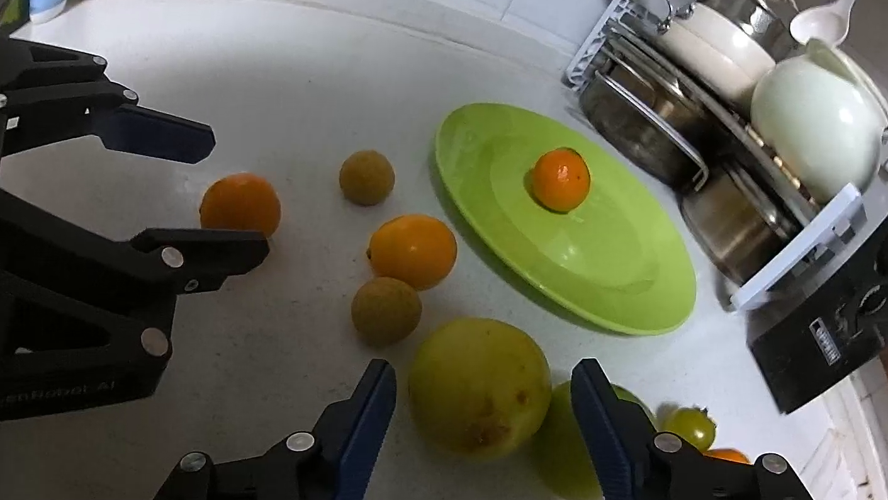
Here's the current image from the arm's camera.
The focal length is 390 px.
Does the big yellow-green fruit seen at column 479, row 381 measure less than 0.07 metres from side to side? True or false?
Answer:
true
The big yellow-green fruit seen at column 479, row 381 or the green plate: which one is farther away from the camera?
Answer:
green plate
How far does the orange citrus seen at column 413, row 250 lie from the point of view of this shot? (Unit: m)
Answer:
0.155
